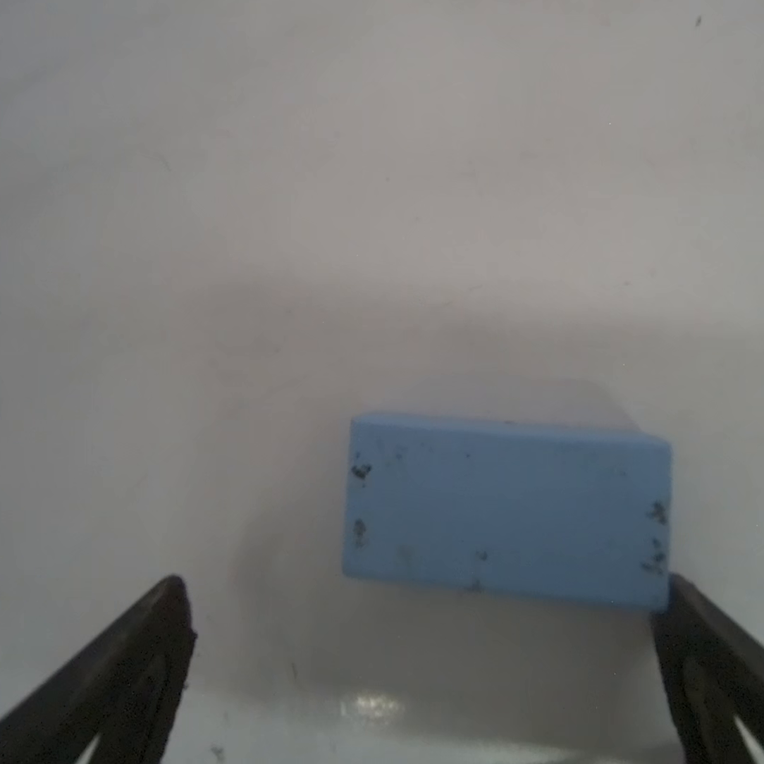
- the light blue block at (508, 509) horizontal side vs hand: Right.
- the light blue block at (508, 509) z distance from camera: 3.5 in.
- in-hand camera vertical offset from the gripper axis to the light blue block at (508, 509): 0.8 in up.
